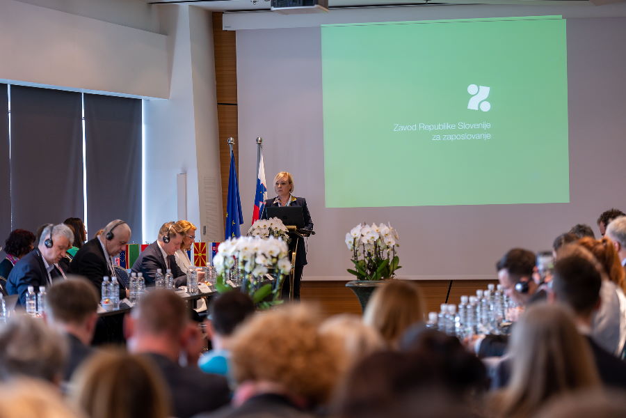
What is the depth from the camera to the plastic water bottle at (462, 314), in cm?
858.4
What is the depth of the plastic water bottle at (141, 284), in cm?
1188.5
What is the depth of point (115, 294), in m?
11.240
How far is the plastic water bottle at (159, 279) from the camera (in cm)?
1262.2
